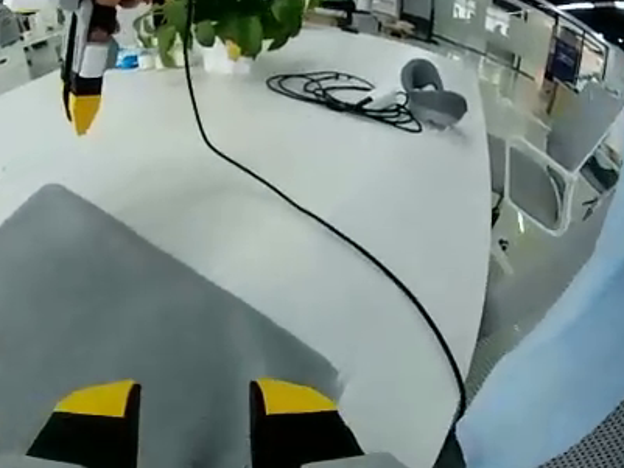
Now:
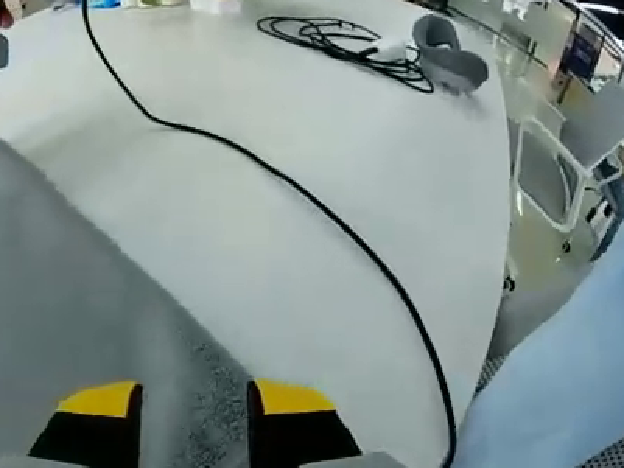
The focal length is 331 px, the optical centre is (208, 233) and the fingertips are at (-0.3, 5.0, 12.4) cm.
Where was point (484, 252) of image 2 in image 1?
[473, 264]
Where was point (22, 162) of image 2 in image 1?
[91, 206]
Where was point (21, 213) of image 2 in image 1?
[100, 248]
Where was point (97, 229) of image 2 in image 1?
[171, 257]
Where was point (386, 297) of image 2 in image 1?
[405, 308]
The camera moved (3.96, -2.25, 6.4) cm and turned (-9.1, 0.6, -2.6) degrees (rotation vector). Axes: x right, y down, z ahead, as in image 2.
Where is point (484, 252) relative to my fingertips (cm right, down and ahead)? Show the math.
Same point in image 1: (473, 264)
Lens distortion: too large to triangulate
Depth ≈ 19.9 cm
Right of the camera ≈ 22.6 cm
Down from the camera ≈ 1.5 cm
Offset = (right, down, depth) - fingertips = (22.6, 1.5, 19.9) - (-0.3, 5.0, 12.4) = (22.9, -3.5, 7.5) cm
Between the fingers? no
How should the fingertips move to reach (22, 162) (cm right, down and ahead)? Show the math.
Same point in image 1: (91, 206)
Lens distortion: too large to triangulate
Depth ≈ 26.3 cm
Right of the camera ≈ -17.0 cm
Down from the camera ≈ -6.5 cm
Offset = (right, down, depth) - fingertips = (-17.0, -6.5, 26.3) - (-0.3, 5.0, 12.4) = (-16.7, -11.5, 13.9) cm
Between the fingers? no
